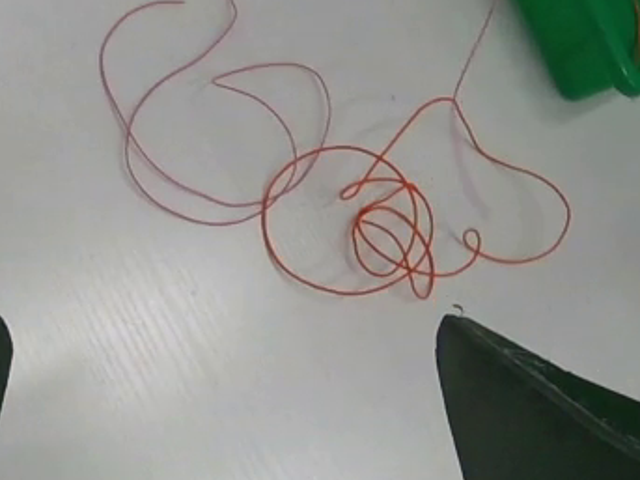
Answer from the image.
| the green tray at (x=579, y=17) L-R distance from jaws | right: 23.3 cm |
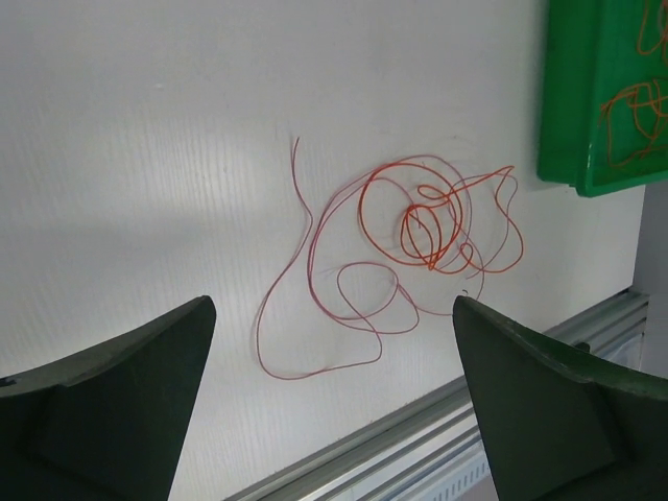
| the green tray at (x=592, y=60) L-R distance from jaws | right: 24.4 cm |
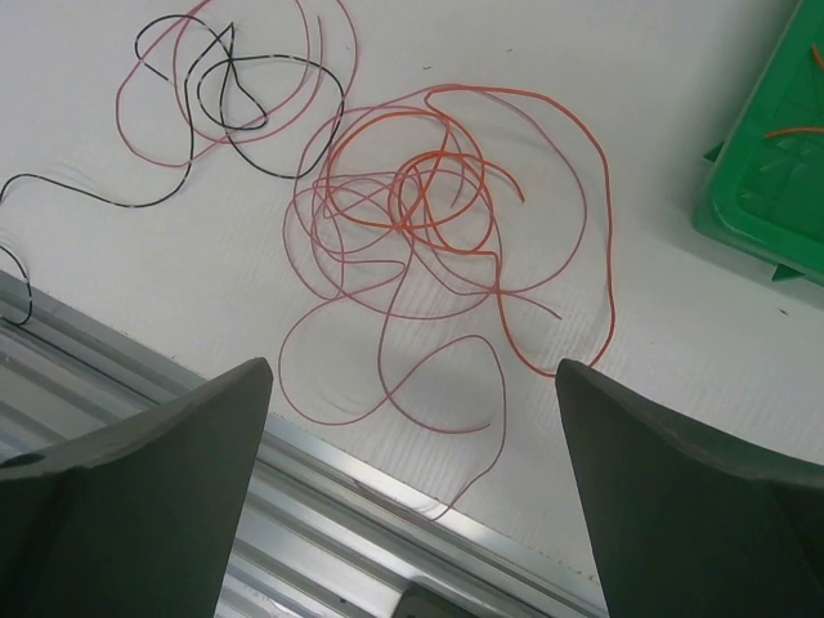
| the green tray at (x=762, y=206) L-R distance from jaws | right: 18.8 cm |
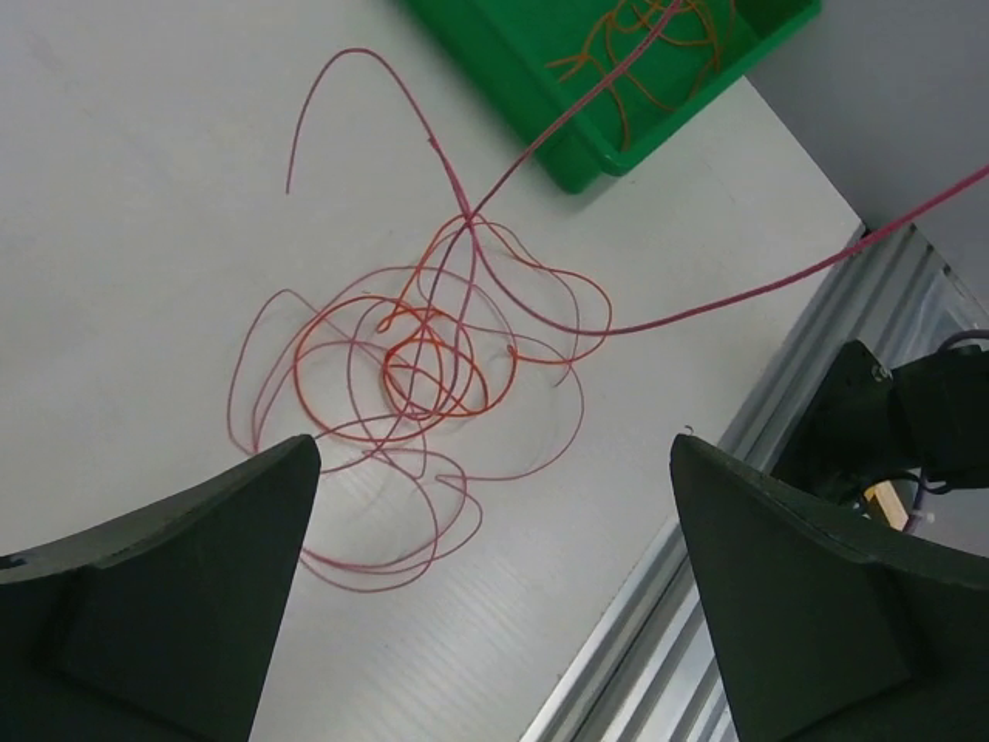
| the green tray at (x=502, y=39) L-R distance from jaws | right: 0.4 cm |
